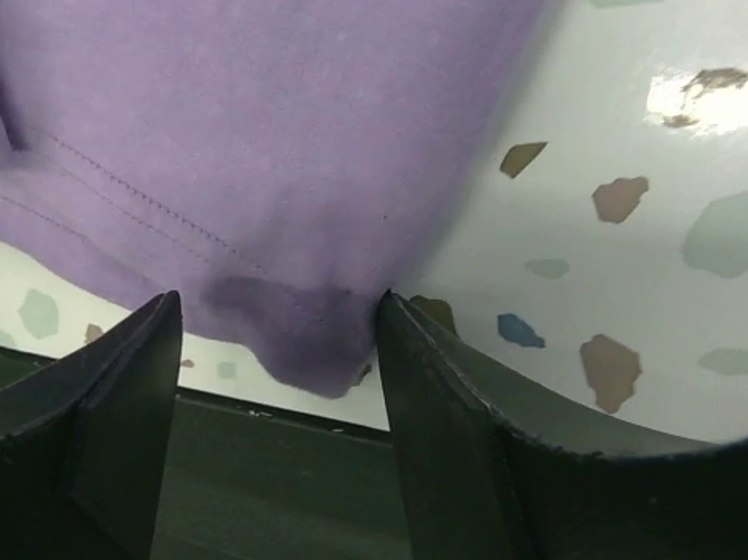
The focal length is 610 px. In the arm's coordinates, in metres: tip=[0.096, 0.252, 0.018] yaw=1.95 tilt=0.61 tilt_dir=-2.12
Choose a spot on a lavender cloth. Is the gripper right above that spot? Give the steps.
Lavender cloth: at (247, 58)
Spot straight below the gripper: (286, 303)
Gap right in the picture ≈ -0.009 m
Gap up in the picture ≈ 0.058 m
Picture right, in the arm's axes = (cos(yaw), sin(yaw)) = (cos(1.95), sin(1.95)) = (-0.370, 0.929)
Picture up, in the arm's axes = (-sin(yaw), cos(yaw)) = (-0.929, -0.370)
Move = gap right · picture right + gap up · picture up = -0.009 · (-0.370, 0.929) + 0.058 · (-0.929, -0.370) = (-0.051, -0.030) m
Target = tip + move = (0.096, 0.252) + (-0.051, -0.030) = (0.045, 0.222) m
Distance to move = √((-0.051)² + (-0.030)²) = 0.059 m
Lined up (within 0.02 m)? 0.059 ≥ 0.02, so no
